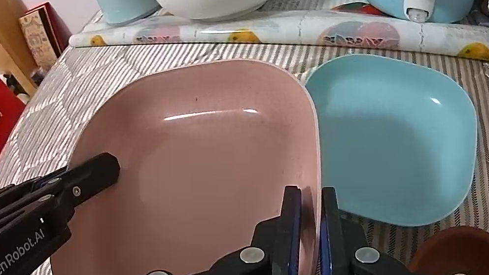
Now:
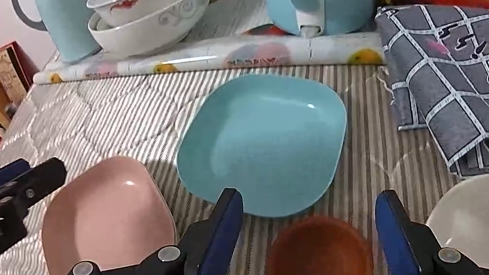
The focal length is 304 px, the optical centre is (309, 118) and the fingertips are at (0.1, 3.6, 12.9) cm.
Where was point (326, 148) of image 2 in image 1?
[455, 147]
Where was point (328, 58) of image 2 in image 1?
[439, 48]
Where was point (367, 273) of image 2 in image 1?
out of view
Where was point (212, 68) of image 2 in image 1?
[302, 43]
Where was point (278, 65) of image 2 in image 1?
[382, 48]
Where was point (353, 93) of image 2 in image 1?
[465, 88]
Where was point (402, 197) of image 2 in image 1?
out of view
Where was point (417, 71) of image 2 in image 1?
out of view
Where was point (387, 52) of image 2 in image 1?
out of view
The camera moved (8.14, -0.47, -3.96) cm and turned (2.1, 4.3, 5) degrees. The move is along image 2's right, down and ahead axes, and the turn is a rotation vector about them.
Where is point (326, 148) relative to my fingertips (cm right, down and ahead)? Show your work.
Same point in image 1: (455, 147)
Lens distortion: too large to triangulate
Estimated depth ≈ 26.9 cm
Right of the camera = (x − centre x) × depth ÷ focal length = (326 − 309) × 26.9 ÷ 304 = 1.5 cm
Down from the camera = (y − centre y) × depth ÷ focal length = (148 − 118) × 26.9 ÷ 304 = 2.7 cm
Offset = (right, down, depth) − fingertips = (1.5, 2.7, 26.9) − (0.1, 3.6, 12.9) = (1.4, -0.9, 14.0) cm
Is that point where the fingertips would close? no
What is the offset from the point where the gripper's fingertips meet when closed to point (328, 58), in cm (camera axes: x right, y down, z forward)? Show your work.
Same point in image 1: (439, 48)
Lens distortion: too large to triangulate
Estimated depth ≈ 33.1 cm
Right of the camera = (x − centre x) × depth ÷ focal length = (328 − 309) × 33.1 ÷ 304 = 2.1 cm
Down from the camera = (y − centre y) × depth ÷ focal length = (58 − 118) × 33.1 ÷ 304 = -6.5 cm
Offset = (right, down, depth) − fingertips = (2.1, -6.5, 33.1) − (0.1, 3.6, 12.9) = (2.0, -10.1, 20.2) cm
Is that point where the fingertips would close? no
